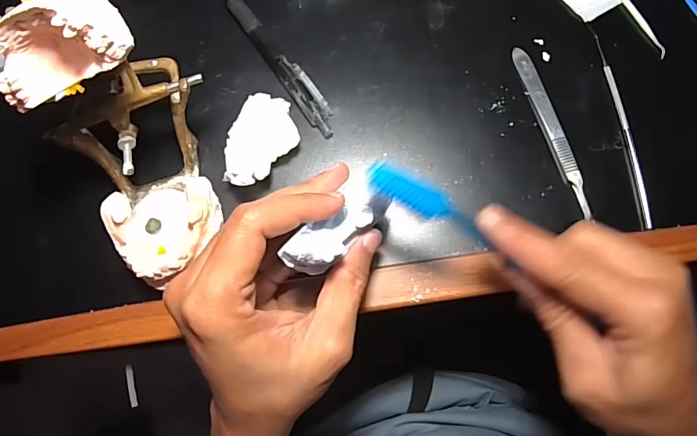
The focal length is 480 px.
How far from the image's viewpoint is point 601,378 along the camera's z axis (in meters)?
0.19

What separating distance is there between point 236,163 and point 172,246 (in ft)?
0.20

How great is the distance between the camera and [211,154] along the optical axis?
29.3 cm

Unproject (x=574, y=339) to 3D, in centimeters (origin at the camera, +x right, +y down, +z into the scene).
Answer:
(10.6, 5.4, 20.2)

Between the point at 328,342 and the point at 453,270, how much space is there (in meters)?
0.09

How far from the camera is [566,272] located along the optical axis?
0.19 meters

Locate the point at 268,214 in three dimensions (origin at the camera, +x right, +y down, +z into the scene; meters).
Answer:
(-0.034, -0.002, 0.203)

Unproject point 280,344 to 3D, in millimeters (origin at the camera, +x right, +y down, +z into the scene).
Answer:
(-31, 57, 211)

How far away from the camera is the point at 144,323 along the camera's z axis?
26.8 cm

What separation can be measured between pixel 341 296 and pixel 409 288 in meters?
0.06

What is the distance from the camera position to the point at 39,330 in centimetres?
27.2

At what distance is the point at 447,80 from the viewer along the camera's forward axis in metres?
0.30

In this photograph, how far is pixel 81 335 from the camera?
270 mm

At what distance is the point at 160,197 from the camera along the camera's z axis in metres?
0.28

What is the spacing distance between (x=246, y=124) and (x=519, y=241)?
16.6 centimetres

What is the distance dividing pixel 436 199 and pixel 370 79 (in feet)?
0.40

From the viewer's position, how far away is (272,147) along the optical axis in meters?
0.28
